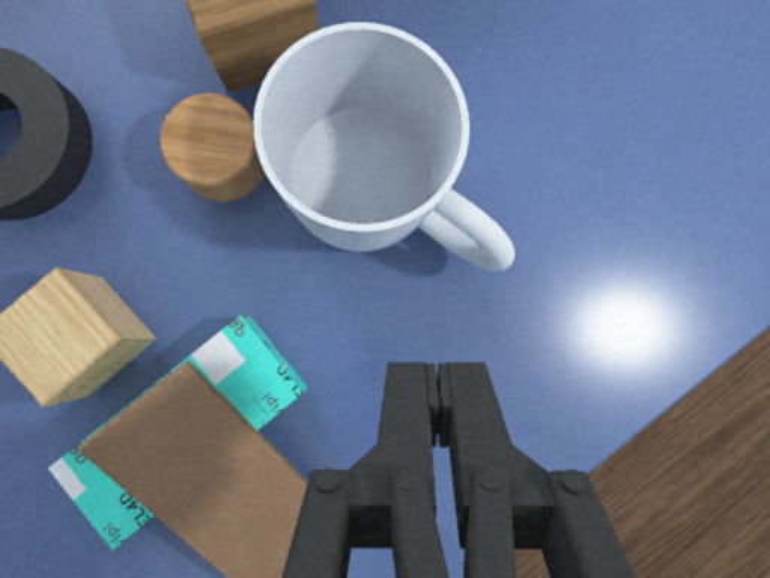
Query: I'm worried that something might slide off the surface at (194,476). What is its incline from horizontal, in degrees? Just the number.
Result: 21
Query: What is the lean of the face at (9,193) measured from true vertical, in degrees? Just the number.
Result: 89
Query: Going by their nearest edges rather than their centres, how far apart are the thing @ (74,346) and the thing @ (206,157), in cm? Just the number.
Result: 5
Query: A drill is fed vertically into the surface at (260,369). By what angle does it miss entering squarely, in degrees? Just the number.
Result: 0
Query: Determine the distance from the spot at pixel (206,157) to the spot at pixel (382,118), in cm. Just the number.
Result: 8
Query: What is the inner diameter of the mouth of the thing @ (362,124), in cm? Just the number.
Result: 7
